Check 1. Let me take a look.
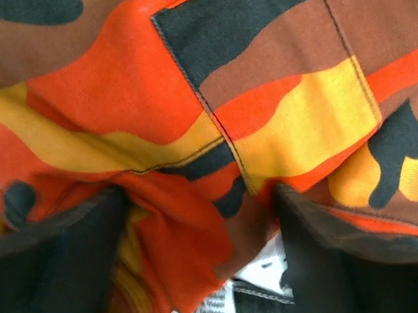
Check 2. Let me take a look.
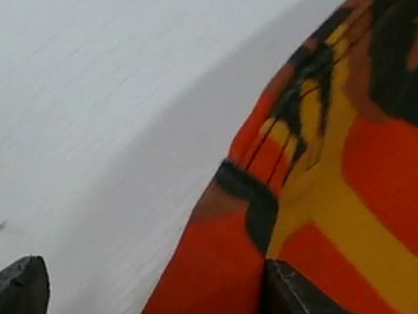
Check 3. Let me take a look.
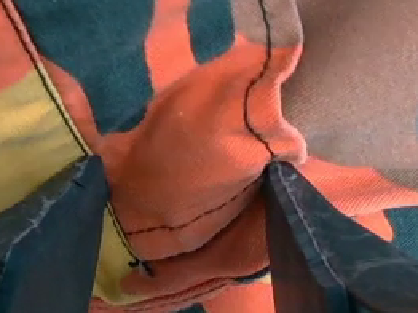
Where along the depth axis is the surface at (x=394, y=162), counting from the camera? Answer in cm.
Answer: 16.0
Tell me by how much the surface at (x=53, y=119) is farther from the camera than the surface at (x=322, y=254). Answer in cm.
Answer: 4.7
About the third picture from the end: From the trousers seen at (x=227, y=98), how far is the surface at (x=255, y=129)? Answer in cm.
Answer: 1.6
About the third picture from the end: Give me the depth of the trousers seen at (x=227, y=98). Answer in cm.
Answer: 12.2
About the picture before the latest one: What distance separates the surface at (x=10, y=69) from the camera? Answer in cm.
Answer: 24.7
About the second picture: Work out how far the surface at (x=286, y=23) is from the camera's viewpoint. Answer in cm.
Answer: 26.2
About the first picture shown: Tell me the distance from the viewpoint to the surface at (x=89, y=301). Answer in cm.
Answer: 10.1
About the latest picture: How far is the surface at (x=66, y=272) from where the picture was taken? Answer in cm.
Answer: 11.8
